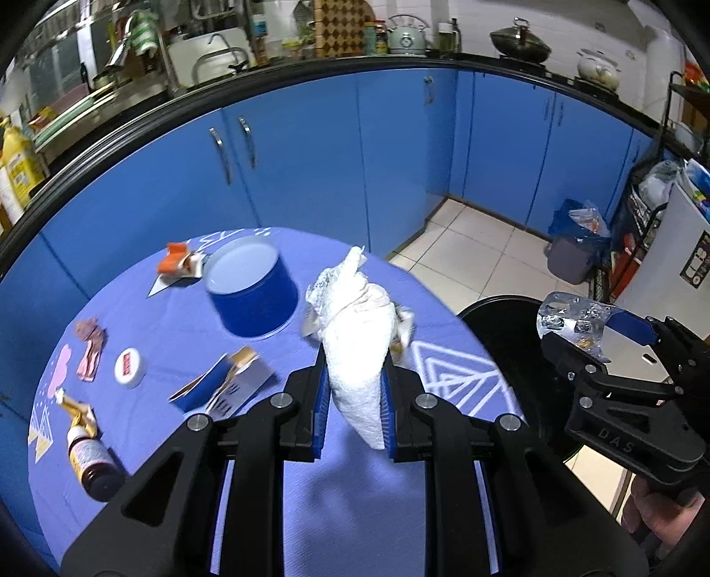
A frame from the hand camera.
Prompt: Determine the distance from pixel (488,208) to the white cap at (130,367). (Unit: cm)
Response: approximately 150.3 cm

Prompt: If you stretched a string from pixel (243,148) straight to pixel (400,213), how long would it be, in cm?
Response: approximately 70.7 cm

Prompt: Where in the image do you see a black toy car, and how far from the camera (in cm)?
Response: not in frame

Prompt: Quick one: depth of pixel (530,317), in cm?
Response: approximately 30.9 cm

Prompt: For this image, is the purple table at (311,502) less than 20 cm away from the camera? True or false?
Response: true

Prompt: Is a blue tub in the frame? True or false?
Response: true

